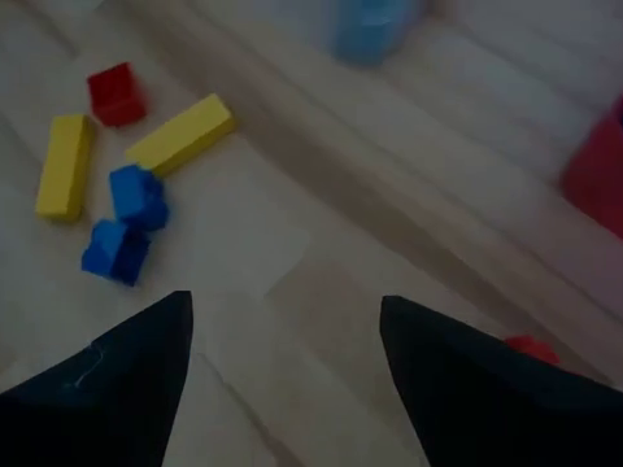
Question: In this wrist photo, which way must the red block at (120, 105) be shifted sideways to sit at the horizontal centre?
Answer: right

Question: Suppose the fingers open to 0.02 m. Is the red block at (120, 105) narrow enough to slip between them? Yes or no?
Answer: No.

Question: which way would the yellow block at (194, 130) have to go, left or right, to be in the middle of the frame horizontally?
Answer: right

